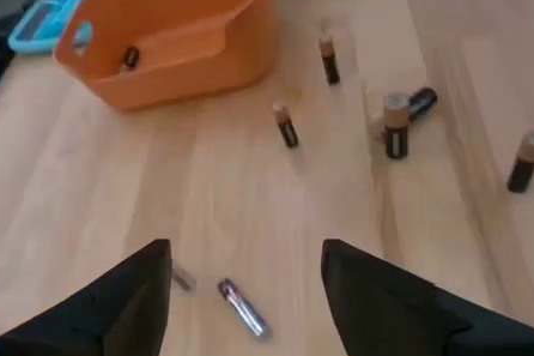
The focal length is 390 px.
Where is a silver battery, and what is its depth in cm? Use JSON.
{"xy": [252, 318], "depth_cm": 23.2}
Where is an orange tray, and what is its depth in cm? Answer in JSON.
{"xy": [193, 17], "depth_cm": 43.1}
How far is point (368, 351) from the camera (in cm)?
8.2
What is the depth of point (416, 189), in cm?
24.6
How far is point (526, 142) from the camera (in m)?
0.20
